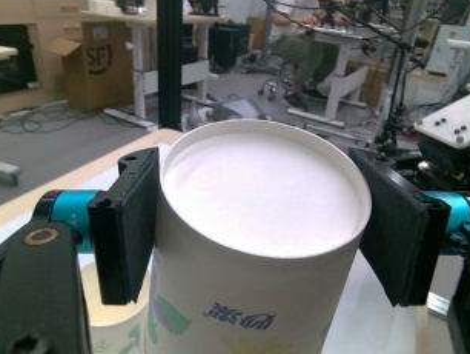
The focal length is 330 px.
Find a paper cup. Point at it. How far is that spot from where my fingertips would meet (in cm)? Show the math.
Where the fingertips would meet: pixel (251, 191), depth: about 11.4 cm
Paper cup: pixel (264, 207), depth: about 8.7 cm
Ahead = object depth - fingertip depth = 8.7 - 11.4 = -2.7 cm
Right of the fingertips: about 0.1 cm
Down from the fingertips: about 0.2 cm
Distance = sqrt(ahead^2 + right^2 + down^2) = sqrt((-2.7)^2 + 0.1^2 + 0.2^2) = 2.7 cm
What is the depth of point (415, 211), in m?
0.074
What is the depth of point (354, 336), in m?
0.339
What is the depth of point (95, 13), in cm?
221.0
